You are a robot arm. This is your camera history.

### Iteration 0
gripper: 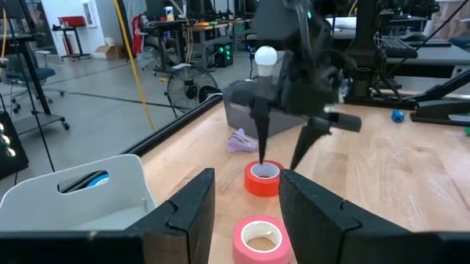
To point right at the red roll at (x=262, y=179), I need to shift 4.7 cm to the right and 12.6 cm down.

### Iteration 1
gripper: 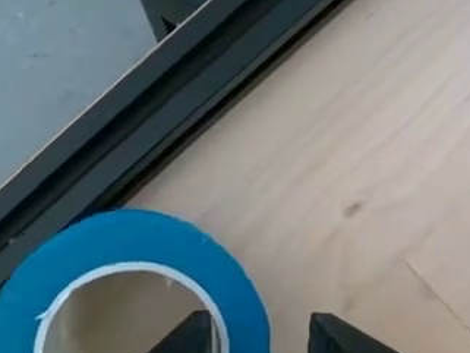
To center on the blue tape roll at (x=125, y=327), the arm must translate left.
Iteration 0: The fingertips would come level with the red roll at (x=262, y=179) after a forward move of 21.3 cm.

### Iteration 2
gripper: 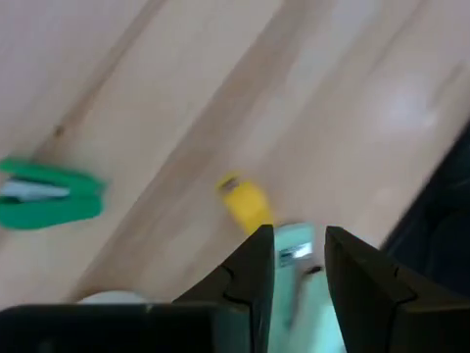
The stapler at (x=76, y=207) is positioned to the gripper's left.

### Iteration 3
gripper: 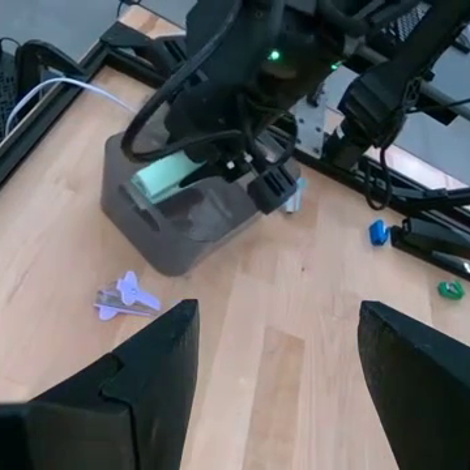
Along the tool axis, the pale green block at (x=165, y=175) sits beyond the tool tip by 31.5 cm.
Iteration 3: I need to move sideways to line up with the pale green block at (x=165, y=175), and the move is 8.2 cm to the left.
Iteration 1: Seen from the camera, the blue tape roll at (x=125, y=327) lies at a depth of 13.2 cm.
